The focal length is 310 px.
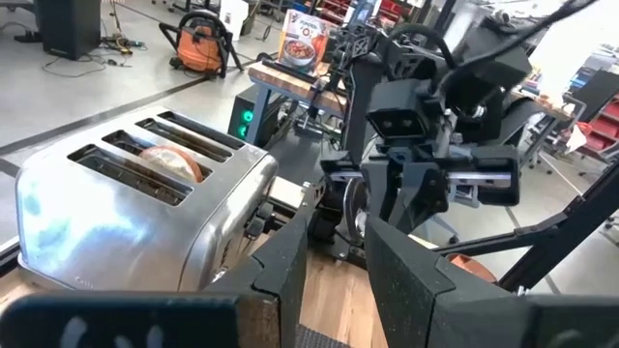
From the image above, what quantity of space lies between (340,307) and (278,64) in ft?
4.802

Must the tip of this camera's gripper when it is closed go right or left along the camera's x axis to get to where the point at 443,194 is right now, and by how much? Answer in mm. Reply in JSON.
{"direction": "right", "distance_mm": 104}

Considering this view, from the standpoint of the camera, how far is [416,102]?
0.258 meters

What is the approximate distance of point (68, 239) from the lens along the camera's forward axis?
0.350m

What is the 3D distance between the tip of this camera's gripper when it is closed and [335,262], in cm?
53.2

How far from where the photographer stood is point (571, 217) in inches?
19.00

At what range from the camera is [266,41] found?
5.391 meters

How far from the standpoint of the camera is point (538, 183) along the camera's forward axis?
426.4 centimetres

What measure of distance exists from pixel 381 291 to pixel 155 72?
3.854 m

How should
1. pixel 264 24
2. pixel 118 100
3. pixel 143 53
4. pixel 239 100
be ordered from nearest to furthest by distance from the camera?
1. pixel 239 100
2. pixel 118 100
3. pixel 143 53
4. pixel 264 24

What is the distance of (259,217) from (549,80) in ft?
16.127

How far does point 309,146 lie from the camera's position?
2.772m

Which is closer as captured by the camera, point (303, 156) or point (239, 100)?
point (239, 100)

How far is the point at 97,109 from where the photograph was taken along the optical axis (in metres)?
2.412

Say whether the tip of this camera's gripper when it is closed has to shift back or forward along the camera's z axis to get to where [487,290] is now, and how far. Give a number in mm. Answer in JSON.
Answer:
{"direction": "back", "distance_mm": 49}

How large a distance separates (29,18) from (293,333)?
4.527 m

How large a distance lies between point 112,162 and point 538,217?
4.038m

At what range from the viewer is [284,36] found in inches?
66.23

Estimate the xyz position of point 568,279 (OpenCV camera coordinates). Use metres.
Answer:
(2.115, 0.847, 2.552)

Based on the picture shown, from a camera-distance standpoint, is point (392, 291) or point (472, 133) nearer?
point (392, 291)

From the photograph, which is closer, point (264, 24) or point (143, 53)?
point (143, 53)

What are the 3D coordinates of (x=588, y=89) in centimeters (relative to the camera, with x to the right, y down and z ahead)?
(366.3, -115.9, 409.9)

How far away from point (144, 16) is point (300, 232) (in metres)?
5.827

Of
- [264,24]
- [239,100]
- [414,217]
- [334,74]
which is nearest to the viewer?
[414,217]

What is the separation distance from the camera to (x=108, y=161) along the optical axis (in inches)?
14.28

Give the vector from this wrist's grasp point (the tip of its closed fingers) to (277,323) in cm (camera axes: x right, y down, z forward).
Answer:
(-1.6, 0.8, -5.3)

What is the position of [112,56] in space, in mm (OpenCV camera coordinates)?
(-2115, -1283, 3301)
